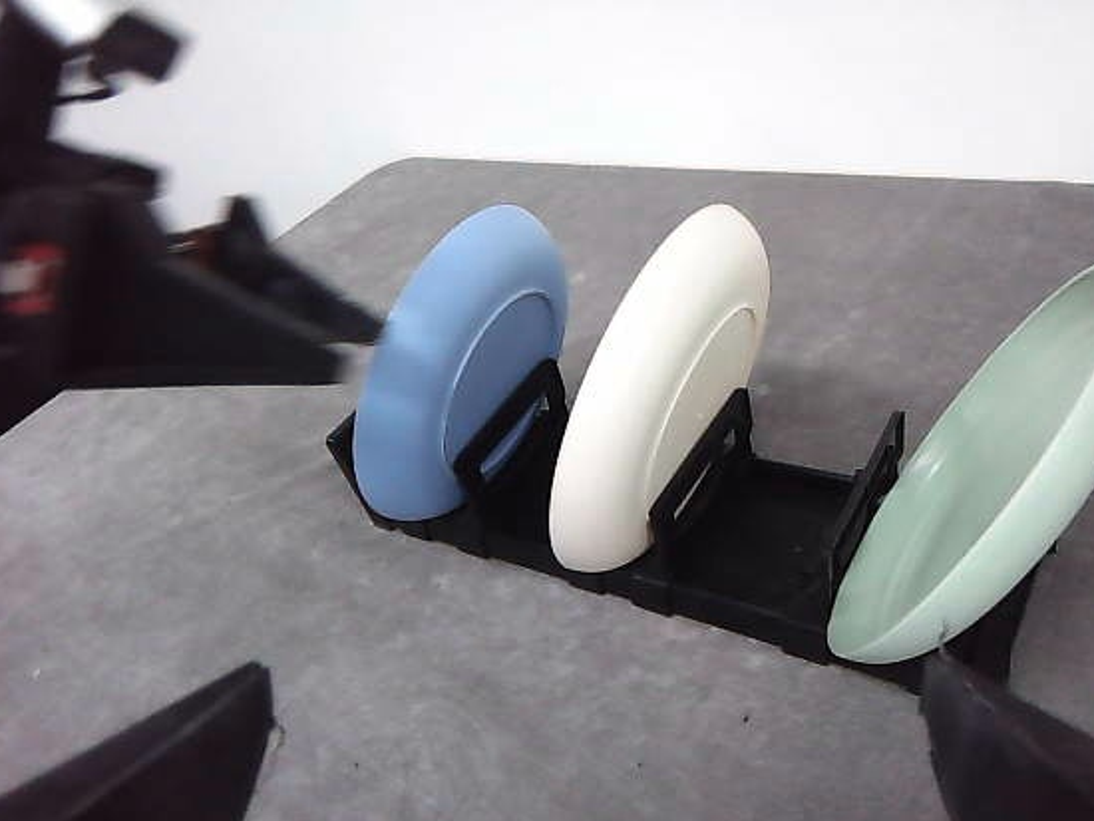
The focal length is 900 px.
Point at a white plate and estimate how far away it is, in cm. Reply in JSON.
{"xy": [681, 342], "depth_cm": 40.0}
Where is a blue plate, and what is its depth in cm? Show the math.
Location: (476, 319)
Opposite edges: (367, 497), (542, 227)
Span in pixels = √((542 − 367)² + (497 − 227)²) = 322 px
Actual span ≈ 18.5 cm
Depth = focal length × actual span ÷ span in pixels = 900 × 18.5 ÷ 322 = 51.7 cm
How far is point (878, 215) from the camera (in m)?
0.739
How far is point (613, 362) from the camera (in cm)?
38.8
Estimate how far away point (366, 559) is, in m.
0.591
